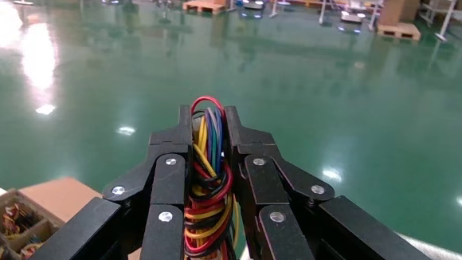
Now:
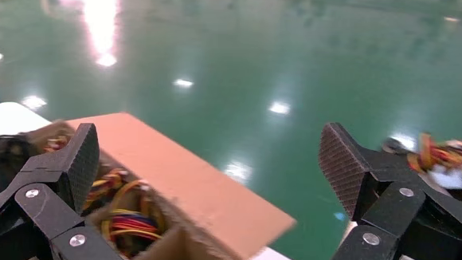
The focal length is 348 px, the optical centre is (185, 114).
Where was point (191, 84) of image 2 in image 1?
[132, 132]
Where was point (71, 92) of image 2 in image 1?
[11, 147]
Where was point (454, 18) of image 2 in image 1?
[362, 63]
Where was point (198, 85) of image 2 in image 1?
[139, 133]
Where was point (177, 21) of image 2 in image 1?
[117, 72]
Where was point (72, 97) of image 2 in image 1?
[13, 152]
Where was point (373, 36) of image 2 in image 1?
[294, 81]
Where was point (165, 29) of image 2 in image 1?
[105, 80]
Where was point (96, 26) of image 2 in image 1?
[36, 78]
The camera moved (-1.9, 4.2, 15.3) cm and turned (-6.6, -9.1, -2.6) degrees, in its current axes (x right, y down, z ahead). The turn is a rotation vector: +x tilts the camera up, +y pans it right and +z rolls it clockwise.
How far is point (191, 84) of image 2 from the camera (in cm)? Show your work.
Match in image 1: (132, 132)
Lens distortion: small
With the camera's turn undone = (132, 132) rotated by (6.6, 9.1, 2.6) degrees = (188, 91)
Parallax in y = 91 − 84 = 7 px, too small to triangulate
Depth ≈ 250.7 cm
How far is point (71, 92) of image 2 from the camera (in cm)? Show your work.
Match in image 1: (11, 147)
Lens distortion: small
With the camera's turn undone = (11, 147) rotated by (6.6, 9.1, 2.6) degrees = (76, 100)
Parallax in y = 100 − 92 = 8 px, too small to triangulate
Depth ≈ 238.7 cm
